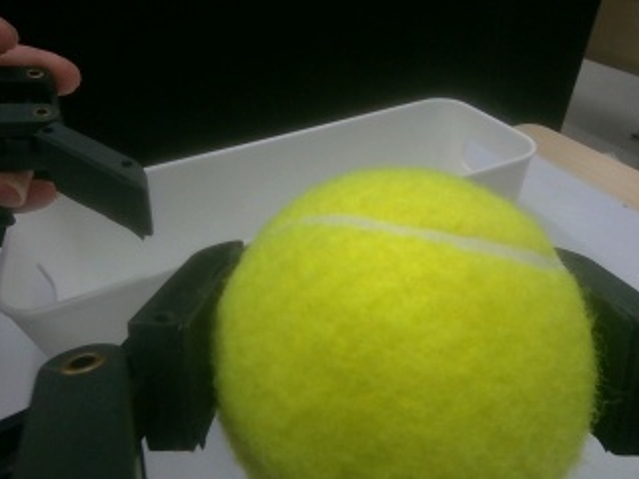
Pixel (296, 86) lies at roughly 117.7 centimeters from the camera.
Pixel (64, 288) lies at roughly 25.1 centimeters from the camera.
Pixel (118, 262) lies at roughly 26.9 centimeters from the camera.
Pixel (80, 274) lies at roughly 26.0 centimeters from the camera.
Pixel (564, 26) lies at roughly 120.0 centimeters from the camera.
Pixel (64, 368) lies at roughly 6.3 centimeters from the camera.
